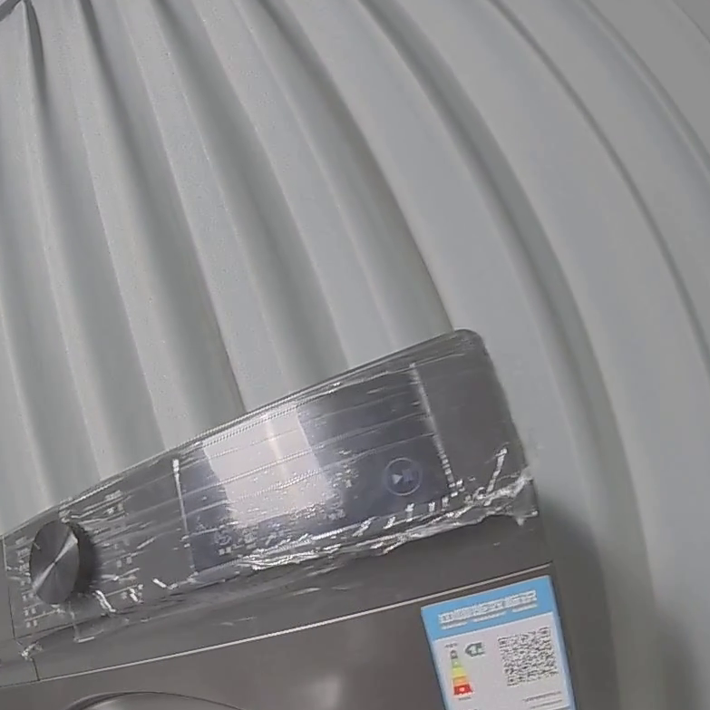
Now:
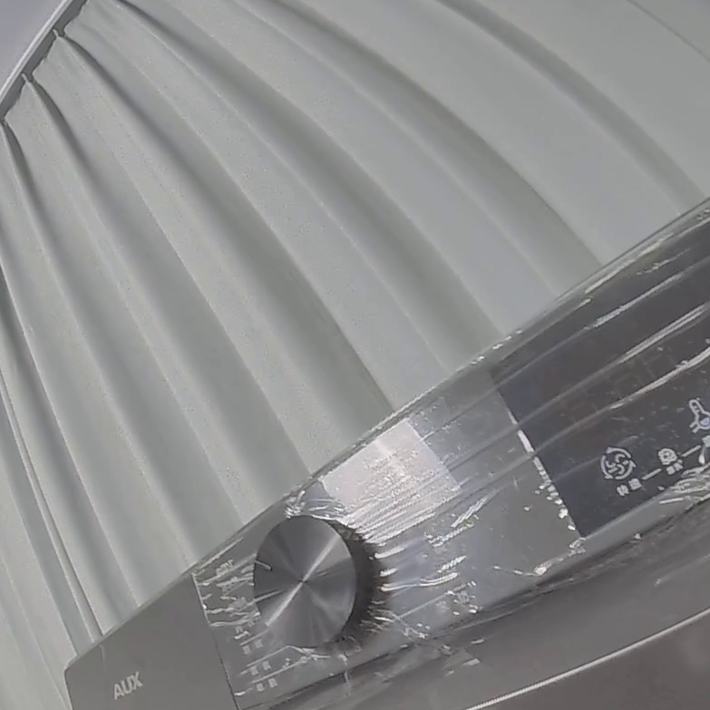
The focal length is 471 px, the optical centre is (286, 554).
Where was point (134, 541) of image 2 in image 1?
[2, 481]
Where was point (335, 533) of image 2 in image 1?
[75, 537]
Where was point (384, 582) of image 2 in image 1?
[99, 572]
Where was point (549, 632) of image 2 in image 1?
[179, 624]
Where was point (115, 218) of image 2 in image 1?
[55, 169]
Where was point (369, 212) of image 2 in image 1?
[270, 236]
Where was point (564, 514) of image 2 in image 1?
[190, 557]
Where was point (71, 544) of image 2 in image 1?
out of view
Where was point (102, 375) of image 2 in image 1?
[5, 319]
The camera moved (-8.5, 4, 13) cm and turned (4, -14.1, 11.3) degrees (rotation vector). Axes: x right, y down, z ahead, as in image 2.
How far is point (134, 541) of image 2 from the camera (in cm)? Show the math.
Same point in image 1: (2, 481)
Lens distortion: too large to triangulate
Depth by eye ≈ 106.0 cm
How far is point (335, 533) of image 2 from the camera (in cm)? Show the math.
Same point in image 1: (75, 537)
Lens distortion: too large to triangulate
Depth by eye ≈ 20.2 cm
